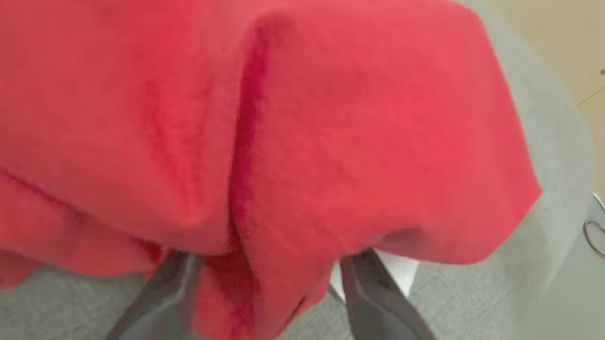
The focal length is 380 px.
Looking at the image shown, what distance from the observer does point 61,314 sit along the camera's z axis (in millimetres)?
98

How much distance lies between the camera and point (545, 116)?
0.376 metres

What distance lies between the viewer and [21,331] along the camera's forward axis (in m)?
0.091

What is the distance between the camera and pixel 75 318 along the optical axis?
10.0 cm

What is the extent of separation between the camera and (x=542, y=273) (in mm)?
256

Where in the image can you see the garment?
(84, 87)

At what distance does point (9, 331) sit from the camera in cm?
9.0

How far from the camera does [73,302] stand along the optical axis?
0.101 metres
